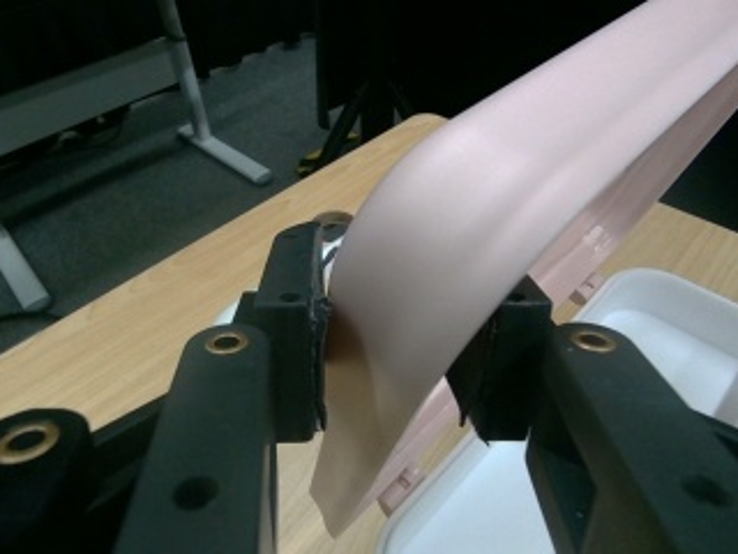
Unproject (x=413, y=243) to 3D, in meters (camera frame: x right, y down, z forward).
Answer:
(0.007, -0.005, 0.077)

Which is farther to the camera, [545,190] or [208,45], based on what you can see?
[208,45]

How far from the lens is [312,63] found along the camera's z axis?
7.702 feet

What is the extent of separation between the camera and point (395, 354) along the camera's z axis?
8.1cm

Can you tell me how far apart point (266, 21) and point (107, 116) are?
2.772 ft

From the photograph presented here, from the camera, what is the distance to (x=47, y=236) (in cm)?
148.9

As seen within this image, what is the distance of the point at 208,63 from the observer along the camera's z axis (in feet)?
6.960

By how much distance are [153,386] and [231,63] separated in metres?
2.179

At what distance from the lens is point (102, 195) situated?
5.367 ft

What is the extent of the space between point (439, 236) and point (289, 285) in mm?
27

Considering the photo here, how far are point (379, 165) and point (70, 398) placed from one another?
388 millimetres

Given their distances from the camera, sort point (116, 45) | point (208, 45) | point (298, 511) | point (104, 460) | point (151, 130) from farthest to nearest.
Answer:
point (208, 45) > point (151, 130) > point (116, 45) > point (298, 511) > point (104, 460)

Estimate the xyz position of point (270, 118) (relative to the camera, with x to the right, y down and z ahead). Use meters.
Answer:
(-0.395, -0.635, 1.987)

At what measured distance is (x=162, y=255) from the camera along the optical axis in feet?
4.691

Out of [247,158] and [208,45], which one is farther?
[208,45]

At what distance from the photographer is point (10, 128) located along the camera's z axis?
1329 mm

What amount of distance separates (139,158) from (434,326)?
6.455ft

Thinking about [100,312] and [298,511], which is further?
[100,312]

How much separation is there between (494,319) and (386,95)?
153.7 cm

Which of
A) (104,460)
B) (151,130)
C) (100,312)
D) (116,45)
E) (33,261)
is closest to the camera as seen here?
(104,460)

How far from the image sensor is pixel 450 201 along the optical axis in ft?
0.249

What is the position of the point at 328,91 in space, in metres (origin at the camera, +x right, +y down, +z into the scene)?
(-0.122, -0.556, 1.489)

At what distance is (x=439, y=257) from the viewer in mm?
75
